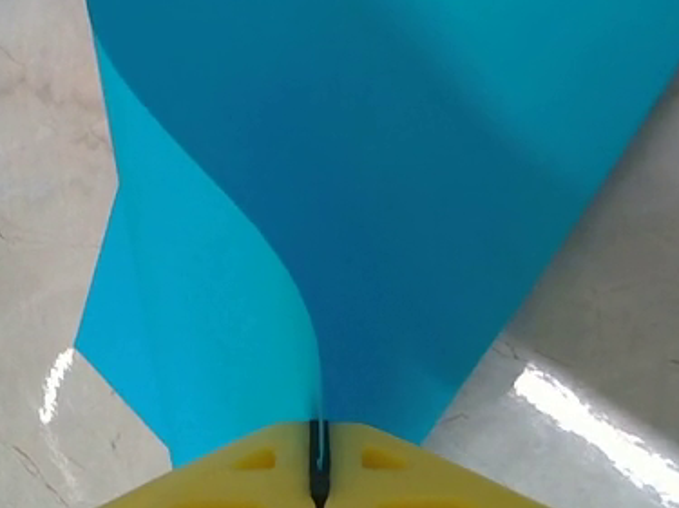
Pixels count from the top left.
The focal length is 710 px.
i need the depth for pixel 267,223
About 0.125 m.
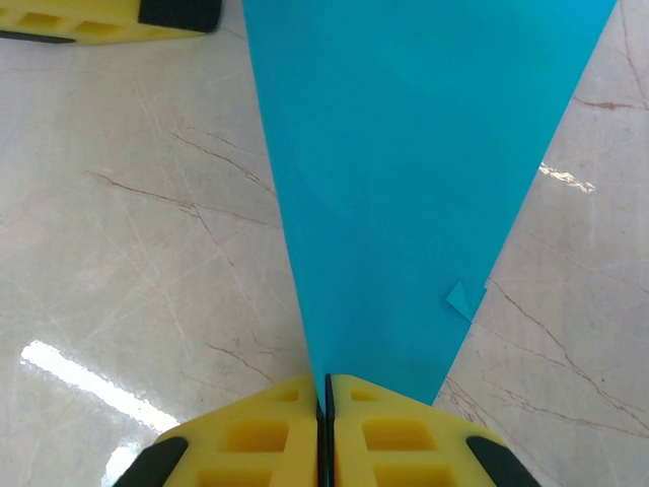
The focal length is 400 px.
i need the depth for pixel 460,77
About 0.107 m.
